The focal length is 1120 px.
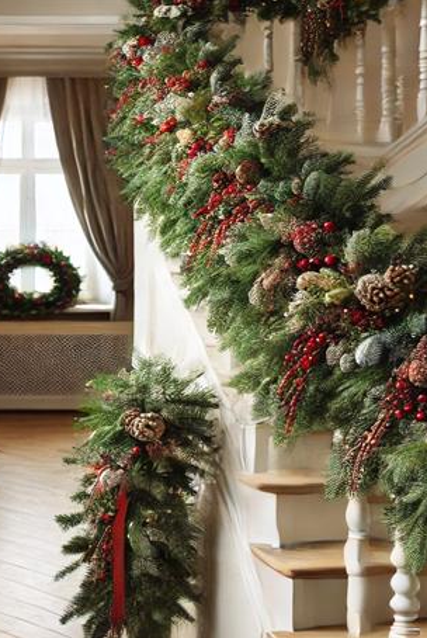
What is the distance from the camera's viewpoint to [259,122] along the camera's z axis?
11.5ft

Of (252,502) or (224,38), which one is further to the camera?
(224,38)

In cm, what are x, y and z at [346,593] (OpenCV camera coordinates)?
(36, 74, 301)

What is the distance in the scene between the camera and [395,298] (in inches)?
102

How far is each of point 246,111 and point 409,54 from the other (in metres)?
2.74

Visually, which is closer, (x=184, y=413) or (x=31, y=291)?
(x=184, y=413)

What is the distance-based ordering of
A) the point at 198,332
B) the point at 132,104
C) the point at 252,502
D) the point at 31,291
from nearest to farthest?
the point at 252,502 < the point at 198,332 < the point at 132,104 < the point at 31,291

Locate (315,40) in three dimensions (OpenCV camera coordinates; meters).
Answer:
(0.48, -1.32, 5.27)

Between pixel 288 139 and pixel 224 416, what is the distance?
35.4 inches

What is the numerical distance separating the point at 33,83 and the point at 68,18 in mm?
4187

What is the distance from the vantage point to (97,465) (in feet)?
11.8

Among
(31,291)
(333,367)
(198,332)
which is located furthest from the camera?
(31,291)

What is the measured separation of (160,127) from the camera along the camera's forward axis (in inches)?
163

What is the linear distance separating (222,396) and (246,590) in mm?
648

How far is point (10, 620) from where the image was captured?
4590mm

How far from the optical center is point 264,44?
5852 millimetres

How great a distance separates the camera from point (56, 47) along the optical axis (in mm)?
9247

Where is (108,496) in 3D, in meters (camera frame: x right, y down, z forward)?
(-0.32, 0.55, 3.50)

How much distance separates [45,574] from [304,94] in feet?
8.89

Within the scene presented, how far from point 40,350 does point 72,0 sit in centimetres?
445

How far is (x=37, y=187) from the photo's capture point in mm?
10497

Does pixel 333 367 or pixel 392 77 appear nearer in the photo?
pixel 333 367

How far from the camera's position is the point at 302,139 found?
3.52m
